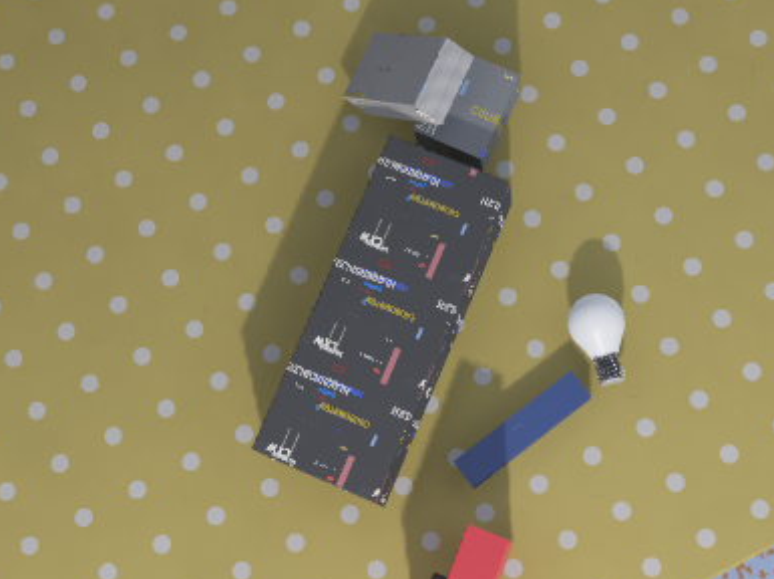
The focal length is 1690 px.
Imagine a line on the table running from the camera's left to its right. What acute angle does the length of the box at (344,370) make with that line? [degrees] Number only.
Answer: 67
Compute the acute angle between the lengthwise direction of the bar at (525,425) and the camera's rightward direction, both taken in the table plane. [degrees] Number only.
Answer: 37
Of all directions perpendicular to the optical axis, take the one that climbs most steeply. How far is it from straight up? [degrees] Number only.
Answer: 78
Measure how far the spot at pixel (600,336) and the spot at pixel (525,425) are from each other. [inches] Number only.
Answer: 2.8
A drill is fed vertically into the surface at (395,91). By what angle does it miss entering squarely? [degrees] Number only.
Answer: 45
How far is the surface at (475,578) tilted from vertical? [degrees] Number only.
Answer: 90
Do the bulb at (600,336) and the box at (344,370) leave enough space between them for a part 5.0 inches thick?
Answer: No.
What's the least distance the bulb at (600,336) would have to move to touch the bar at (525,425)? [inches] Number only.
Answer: 0.3
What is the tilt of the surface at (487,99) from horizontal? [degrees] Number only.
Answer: 0
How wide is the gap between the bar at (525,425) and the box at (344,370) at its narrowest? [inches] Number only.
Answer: 1.2
